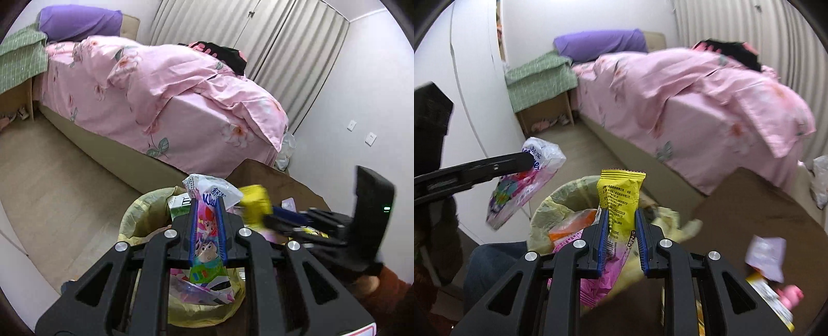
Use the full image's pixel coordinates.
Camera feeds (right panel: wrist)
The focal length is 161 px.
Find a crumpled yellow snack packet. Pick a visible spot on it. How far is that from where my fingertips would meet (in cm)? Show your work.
Where the fingertips would meet: pixel (622, 217), depth ≈ 12.9 cm
Crumpled yellow snack packet: pixel (620, 196), depth ≈ 12.4 cm
Forward = object depth - fingertip depth = 12.4 - 12.9 = -0.5 cm
Right of the fingertips ≈ -0.2 cm
Down from the fingertips ≈ -1.9 cm
Total distance = sqrt(forward^2 + right^2 + down^2) = sqrt((-0.5)^2 + (-0.2)^2 + (-1.9)^2) = 2.0 cm
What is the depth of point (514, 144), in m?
0.999
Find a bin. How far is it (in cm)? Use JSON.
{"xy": [559, 204], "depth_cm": 27.9}
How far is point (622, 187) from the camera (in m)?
0.127
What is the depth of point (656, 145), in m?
0.604
